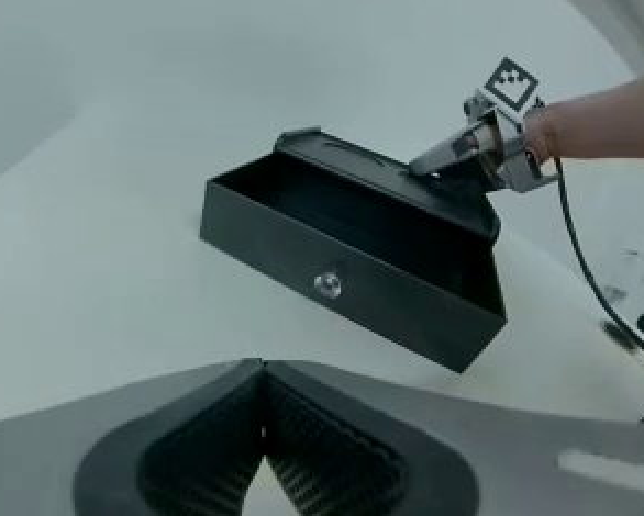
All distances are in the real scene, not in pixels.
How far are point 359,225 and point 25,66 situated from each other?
558mm

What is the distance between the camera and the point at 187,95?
472mm

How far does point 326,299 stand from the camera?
0.266 m

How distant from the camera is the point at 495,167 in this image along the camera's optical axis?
408 mm

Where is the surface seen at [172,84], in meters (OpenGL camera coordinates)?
(-0.236, 0.281, -0.451)

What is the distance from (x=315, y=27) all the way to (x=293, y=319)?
0.490 metres

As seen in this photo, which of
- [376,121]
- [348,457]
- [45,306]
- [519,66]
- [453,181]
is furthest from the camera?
[376,121]

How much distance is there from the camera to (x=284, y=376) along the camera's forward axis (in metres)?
0.107

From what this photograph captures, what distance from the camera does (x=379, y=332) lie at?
0.266 metres

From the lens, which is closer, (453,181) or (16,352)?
(16,352)

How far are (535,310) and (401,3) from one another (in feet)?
1.753

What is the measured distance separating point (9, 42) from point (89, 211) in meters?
0.388

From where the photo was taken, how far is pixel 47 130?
404 mm

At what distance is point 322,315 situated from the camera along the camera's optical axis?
10.31 inches

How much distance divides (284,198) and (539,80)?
336 millimetres

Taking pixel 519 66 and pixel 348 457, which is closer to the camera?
pixel 348 457

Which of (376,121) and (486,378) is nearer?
(486,378)

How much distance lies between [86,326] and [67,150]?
10.92 inches

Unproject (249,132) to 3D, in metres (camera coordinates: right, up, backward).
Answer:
(-0.126, 0.224, -0.553)

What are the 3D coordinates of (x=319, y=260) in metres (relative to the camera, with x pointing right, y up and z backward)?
(-0.001, -0.002, -0.252)

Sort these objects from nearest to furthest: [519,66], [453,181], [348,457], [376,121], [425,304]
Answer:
1. [348,457]
2. [425,304]
3. [519,66]
4. [453,181]
5. [376,121]

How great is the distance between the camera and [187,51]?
1.410 feet

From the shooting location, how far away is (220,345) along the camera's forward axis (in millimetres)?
207
